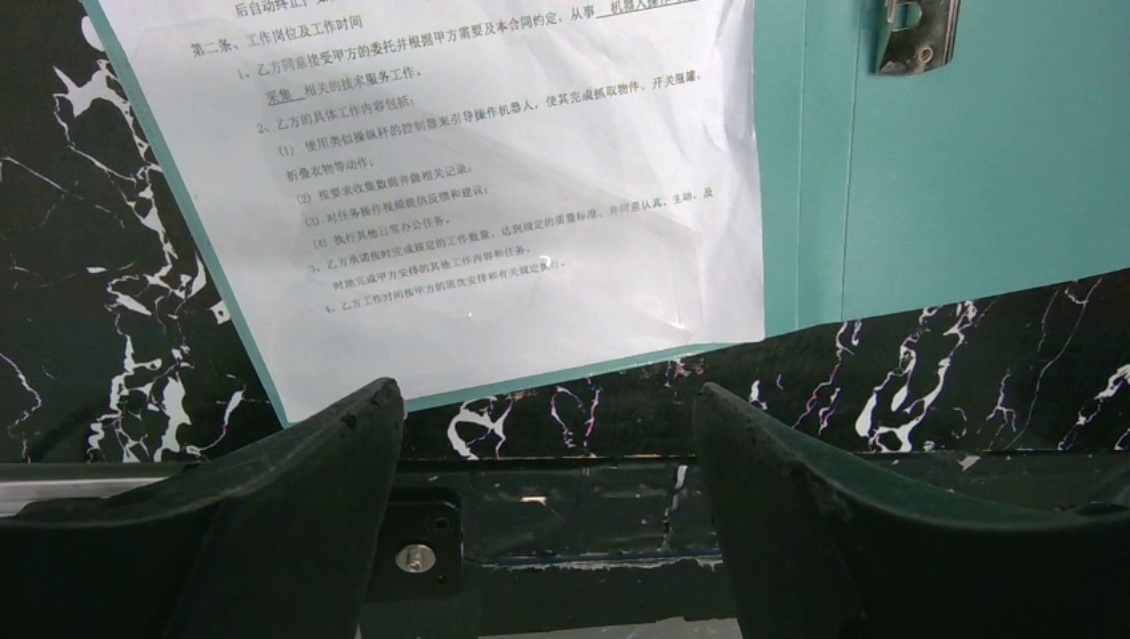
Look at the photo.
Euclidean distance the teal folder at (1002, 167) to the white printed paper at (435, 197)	9.2 inches
